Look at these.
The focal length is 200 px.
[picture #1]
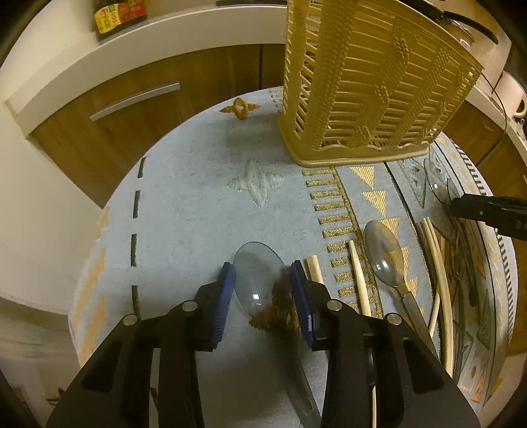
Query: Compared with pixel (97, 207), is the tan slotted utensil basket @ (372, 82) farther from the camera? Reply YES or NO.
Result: NO
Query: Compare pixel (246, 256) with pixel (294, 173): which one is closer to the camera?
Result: pixel (246, 256)
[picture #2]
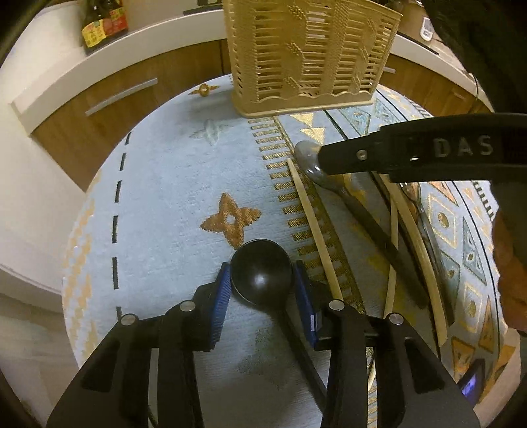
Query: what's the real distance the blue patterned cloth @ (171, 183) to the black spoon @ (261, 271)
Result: 0.110m
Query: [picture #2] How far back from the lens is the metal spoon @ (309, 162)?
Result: 0.154m
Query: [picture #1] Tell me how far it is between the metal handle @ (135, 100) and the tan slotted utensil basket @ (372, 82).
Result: 0.266m
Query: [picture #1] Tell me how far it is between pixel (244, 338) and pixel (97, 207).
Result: 0.469m
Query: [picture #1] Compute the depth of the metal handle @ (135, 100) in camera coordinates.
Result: 0.193m
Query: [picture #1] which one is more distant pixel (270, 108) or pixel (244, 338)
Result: pixel (270, 108)
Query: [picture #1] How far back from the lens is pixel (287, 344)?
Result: 0.110m
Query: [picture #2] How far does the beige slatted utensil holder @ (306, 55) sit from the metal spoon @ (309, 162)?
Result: 0.106m
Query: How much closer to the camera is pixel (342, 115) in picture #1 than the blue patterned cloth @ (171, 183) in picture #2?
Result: 0.043m
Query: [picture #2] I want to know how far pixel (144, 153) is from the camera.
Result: 0.180m
